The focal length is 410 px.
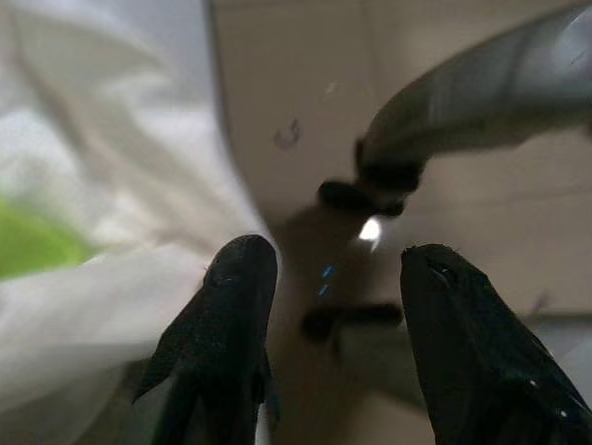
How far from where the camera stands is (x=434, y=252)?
87mm

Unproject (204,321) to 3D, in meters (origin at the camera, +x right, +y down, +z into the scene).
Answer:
(-0.015, 0.016, 0.065)

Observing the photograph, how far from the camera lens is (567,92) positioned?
0.846 feet

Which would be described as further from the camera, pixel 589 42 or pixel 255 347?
pixel 589 42

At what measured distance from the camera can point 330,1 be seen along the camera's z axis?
36.05 inches

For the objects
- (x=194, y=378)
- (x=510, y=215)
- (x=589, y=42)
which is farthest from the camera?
(x=510, y=215)

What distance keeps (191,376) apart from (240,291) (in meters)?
0.019

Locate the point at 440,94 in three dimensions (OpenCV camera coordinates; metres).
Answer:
(0.123, -0.108, 0.343)

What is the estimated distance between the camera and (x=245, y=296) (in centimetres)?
7.2

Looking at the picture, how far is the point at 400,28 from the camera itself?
0.903 metres

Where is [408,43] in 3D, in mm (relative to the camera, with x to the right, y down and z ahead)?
(251, -396, 898)

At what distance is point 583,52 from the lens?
244mm

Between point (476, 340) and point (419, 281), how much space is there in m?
0.023

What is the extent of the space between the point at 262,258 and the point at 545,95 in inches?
10.66

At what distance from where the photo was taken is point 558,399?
57 millimetres

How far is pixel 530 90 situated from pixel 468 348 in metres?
0.272

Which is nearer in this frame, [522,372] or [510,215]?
[522,372]

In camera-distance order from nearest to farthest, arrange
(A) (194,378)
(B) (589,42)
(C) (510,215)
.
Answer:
(A) (194,378) → (B) (589,42) → (C) (510,215)

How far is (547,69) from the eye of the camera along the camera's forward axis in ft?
0.856

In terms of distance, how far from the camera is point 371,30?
904 mm

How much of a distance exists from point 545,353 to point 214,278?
56mm

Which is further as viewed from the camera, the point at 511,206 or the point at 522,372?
the point at 511,206

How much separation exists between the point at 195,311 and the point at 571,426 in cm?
5.7
